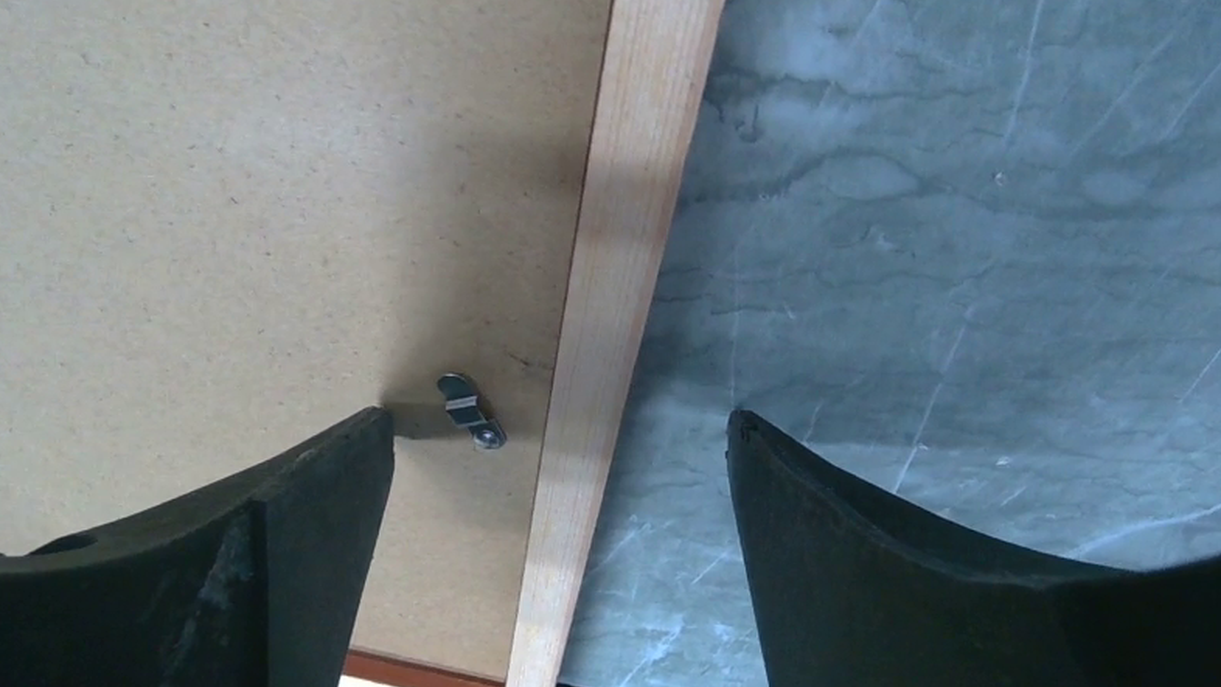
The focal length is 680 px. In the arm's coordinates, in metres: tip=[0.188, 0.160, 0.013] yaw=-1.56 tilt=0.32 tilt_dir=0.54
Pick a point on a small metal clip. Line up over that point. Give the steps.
Small metal clip: pixel (466, 406)
Going straight down, the gripper lands at: (556, 421)
Offset right in the image ≈ -0.022 m
Offset up in the image ≈ -0.001 m
Image right, in the arm's axes = (cos(yaw), sin(yaw)) = (cos(-1.56), sin(-1.56)) = (0.011, -1.000)
Image up, in the arm's axes = (-sin(yaw), cos(yaw)) = (1.000, 0.011)
Move = offset right · image right + offset up · image up = -0.022 · (0.011, -1.000) + (-0.001) · (1.000, 0.011) = (-0.001, 0.022) m
Target = tip + move = (0.188, 0.160) + (-0.001, 0.022) = (0.187, 0.182) m
Distance to move = √((-0.001)² + 0.022²) = 0.022 m
Lined up before moving (within 0.02 m)? 0.022 ≥ 0.02, so no
